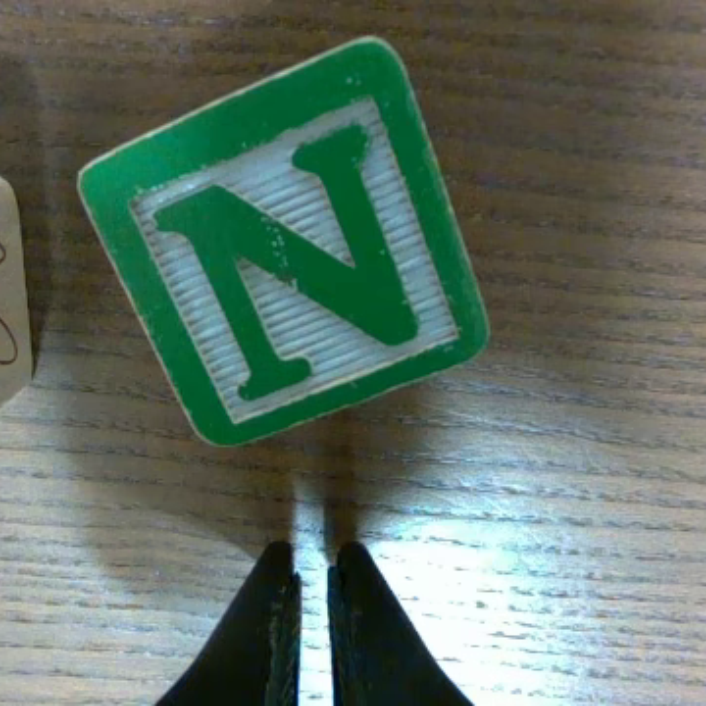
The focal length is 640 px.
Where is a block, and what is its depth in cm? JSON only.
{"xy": [271, 208], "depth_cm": 5.5}
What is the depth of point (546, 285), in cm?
8.8
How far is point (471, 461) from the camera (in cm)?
9.6
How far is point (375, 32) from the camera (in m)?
0.08
